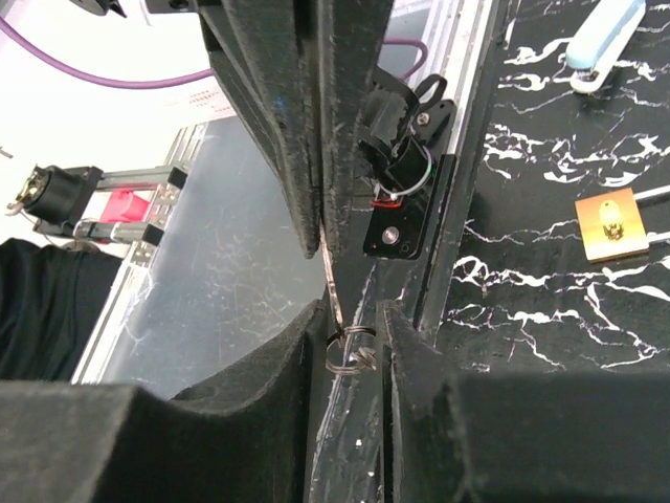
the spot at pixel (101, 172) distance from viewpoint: 37.9 inches.
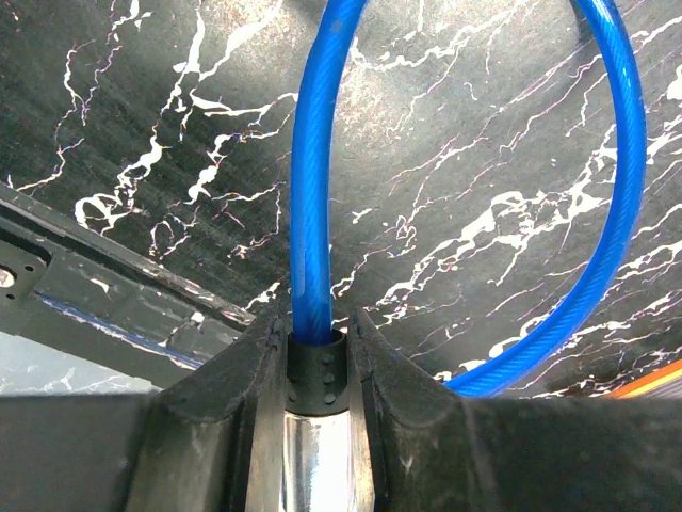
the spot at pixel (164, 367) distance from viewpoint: 16.5 inches.
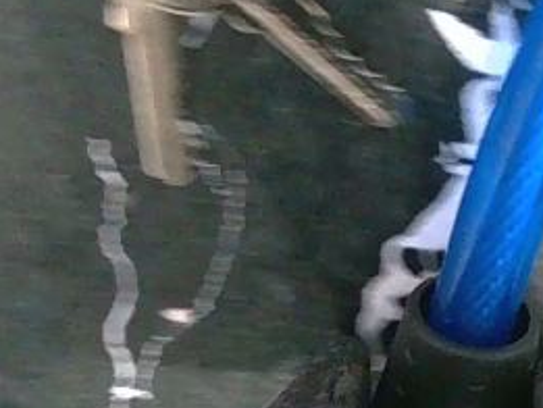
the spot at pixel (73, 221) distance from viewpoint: 5.5 inches.
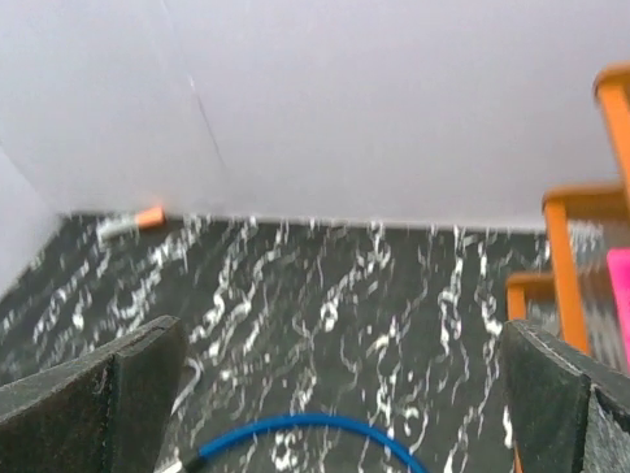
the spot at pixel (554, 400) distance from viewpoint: 4.0 inches.
